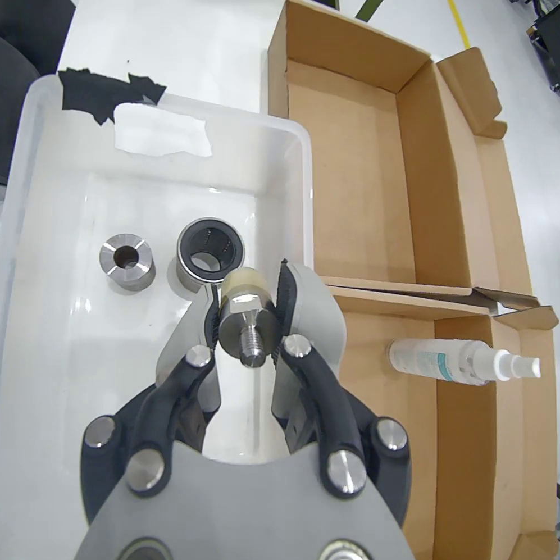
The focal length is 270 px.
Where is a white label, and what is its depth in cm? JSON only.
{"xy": [161, 131], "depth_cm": 20.8}
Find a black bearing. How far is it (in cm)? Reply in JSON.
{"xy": [209, 252], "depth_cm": 23.8}
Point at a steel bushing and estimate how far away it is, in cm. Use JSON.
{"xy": [126, 262], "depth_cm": 21.6}
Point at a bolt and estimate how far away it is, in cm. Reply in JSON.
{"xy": [242, 323], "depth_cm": 10.7}
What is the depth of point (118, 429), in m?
0.07
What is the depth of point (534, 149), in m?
1.67
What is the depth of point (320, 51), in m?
0.33
